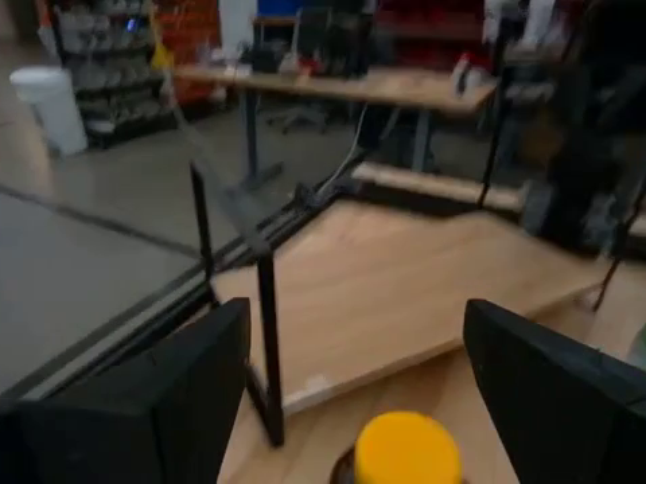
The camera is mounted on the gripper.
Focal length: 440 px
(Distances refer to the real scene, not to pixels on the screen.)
As the crow flies, the spot at (276, 34) to the spot at (613, 248) is 3.79 m.
The picture puts the spot at (276, 34) at a depth of 3.82 m.
The spot at (613, 248) has a depth from the camera of 0.60 m.
